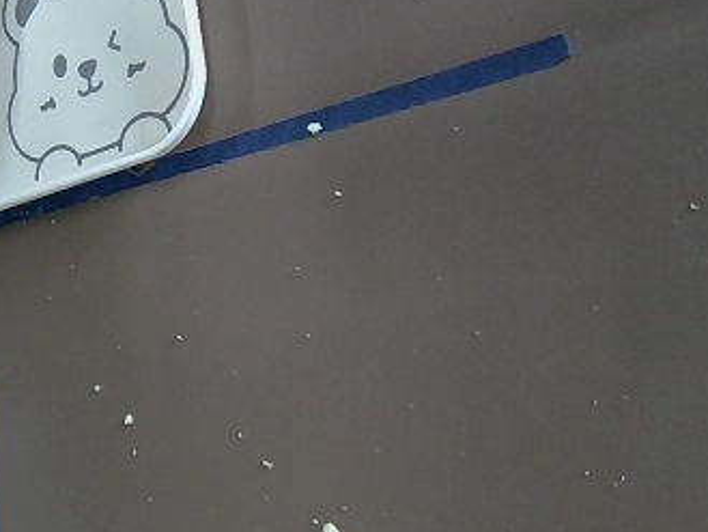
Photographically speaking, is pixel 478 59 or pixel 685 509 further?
pixel 478 59

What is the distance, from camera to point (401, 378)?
37.5 cm

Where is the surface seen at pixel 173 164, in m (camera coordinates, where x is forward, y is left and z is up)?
(0.432, 0.079, 0.044)

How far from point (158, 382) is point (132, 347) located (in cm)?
2.2

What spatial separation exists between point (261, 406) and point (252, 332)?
3.0 cm

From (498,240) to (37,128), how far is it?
24.1 cm

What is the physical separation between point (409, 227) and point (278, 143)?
69 mm

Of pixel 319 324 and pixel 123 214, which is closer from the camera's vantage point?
pixel 319 324

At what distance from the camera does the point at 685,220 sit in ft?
1.077

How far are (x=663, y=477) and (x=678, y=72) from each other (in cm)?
12.8

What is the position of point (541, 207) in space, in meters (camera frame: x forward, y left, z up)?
(0.351, -0.063, 0.019)

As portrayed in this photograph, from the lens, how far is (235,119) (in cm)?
41.6

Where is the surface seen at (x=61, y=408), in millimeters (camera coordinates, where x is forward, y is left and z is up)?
(465, 141, -68)

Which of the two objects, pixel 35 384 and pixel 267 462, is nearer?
pixel 267 462

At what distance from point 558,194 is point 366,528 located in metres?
0.143

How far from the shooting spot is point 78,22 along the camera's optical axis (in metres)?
0.461

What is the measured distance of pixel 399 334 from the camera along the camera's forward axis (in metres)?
0.376

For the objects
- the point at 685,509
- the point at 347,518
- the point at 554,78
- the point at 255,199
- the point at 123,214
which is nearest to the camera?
the point at 685,509

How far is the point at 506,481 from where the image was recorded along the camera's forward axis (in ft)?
1.161

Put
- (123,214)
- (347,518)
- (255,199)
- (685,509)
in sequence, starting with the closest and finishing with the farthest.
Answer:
(685,509) < (347,518) < (255,199) < (123,214)

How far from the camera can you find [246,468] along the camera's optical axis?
1.344 ft

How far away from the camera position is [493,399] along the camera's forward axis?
0.357m

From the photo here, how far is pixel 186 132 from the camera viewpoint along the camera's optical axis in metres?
0.420
